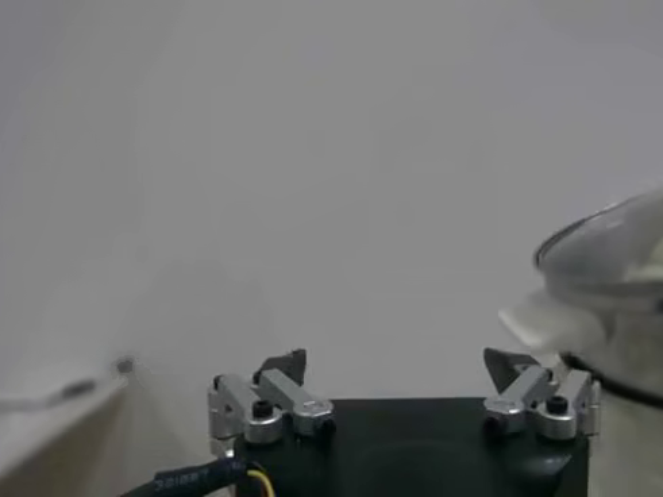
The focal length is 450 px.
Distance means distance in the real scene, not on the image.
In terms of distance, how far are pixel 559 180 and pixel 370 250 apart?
267 mm

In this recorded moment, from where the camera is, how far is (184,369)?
630mm

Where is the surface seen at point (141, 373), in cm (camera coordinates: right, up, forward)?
(-26.1, -17.3, 63.7)

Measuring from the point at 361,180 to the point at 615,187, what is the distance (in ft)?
1.112

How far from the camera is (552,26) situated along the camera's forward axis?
543 millimetres

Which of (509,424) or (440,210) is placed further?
(440,210)

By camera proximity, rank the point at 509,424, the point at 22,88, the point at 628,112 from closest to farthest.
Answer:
the point at 509,424 < the point at 628,112 < the point at 22,88

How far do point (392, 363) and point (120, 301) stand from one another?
1.249ft

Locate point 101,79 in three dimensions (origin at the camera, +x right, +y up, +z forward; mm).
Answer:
(-294, 218, 601)

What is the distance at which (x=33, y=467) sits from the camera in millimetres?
654

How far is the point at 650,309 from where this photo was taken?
210 mm

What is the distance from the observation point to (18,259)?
63.9cm

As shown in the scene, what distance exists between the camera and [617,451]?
0.935 feet

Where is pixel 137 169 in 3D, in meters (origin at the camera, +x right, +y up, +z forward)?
(-0.254, 0.104, 0.610)

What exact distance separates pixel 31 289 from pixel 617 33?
2.788 feet

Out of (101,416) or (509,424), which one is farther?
(101,416)

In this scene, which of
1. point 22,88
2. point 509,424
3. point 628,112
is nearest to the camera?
point 509,424

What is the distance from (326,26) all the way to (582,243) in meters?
0.413

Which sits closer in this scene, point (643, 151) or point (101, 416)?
point (643, 151)

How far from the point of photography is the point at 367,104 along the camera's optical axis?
0.573 metres

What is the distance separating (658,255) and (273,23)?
50.6 centimetres

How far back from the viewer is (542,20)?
1.787ft

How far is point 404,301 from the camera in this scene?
595 mm
